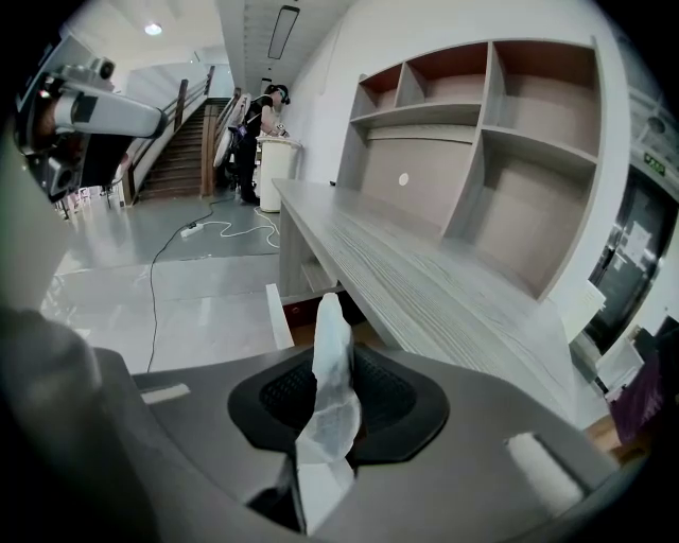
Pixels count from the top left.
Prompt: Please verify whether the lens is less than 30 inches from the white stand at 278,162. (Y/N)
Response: N

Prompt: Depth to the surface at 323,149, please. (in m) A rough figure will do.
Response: 1.18 meters from the camera.

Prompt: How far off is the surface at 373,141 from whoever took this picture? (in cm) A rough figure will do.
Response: About 66 centimeters from the camera.

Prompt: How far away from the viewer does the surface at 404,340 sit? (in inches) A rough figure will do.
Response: Depth: 3 inches.

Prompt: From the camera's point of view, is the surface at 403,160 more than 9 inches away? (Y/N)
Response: Y

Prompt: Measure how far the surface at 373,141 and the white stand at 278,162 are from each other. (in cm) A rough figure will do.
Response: Close to 112 centimeters.

